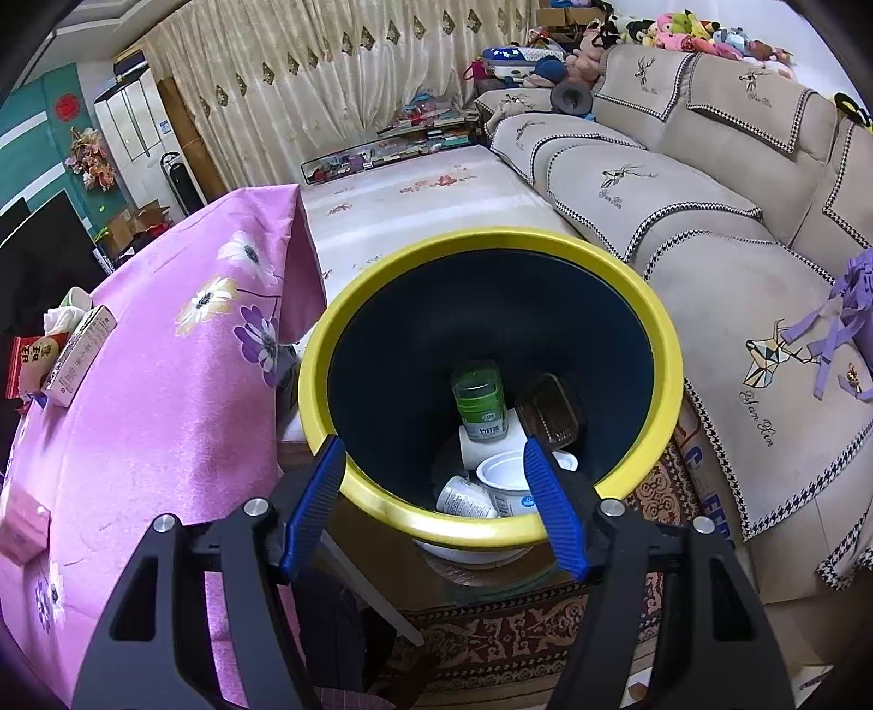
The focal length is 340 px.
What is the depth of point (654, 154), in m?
0.878
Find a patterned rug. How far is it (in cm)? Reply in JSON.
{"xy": [518, 628], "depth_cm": 53.1}
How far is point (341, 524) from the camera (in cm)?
76.8
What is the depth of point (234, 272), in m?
0.228
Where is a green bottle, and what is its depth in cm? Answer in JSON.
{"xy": [480, 401], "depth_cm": 32.1}
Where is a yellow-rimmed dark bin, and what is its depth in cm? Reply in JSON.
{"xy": [668, 349], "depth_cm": 15.4}
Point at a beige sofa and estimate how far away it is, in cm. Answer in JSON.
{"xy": [682, 180], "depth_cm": 67.4}
